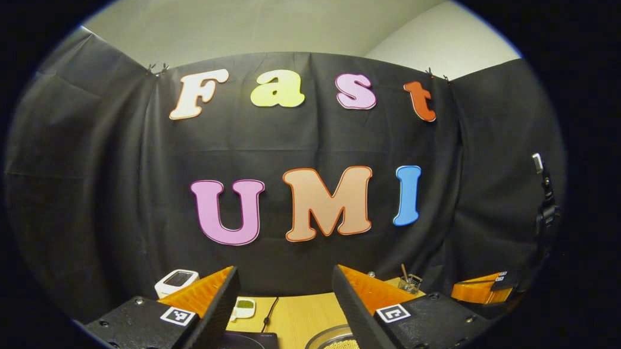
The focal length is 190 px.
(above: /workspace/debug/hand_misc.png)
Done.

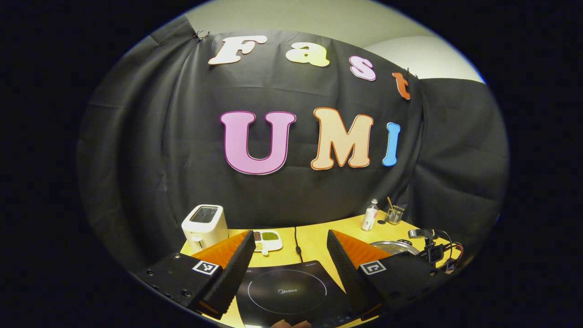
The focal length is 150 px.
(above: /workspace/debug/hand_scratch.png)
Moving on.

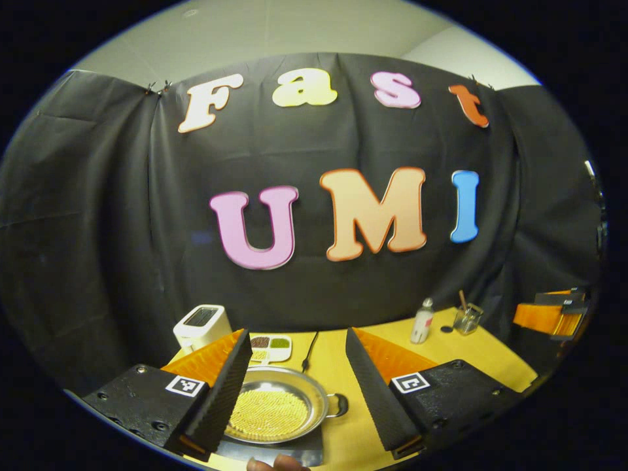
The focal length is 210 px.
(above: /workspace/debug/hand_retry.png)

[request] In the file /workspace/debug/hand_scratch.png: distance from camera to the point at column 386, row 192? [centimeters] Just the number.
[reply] 76.7
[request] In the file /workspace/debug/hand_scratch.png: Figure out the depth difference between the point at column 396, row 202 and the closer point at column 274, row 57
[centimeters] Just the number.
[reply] 34.9
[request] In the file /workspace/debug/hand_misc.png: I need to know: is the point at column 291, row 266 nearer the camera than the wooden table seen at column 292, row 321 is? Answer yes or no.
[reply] No
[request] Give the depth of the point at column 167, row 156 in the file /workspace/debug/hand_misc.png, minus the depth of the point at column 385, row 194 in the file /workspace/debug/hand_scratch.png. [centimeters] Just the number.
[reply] -14.0
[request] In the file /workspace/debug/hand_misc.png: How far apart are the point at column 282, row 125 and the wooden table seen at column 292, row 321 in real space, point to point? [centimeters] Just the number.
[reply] 83.2
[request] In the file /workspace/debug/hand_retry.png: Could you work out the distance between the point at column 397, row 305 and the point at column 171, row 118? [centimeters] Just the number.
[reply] 122.5
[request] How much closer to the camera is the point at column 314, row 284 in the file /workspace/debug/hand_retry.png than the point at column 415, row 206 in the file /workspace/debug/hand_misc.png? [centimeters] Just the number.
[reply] 10.1
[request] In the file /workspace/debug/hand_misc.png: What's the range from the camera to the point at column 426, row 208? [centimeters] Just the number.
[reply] 78.3
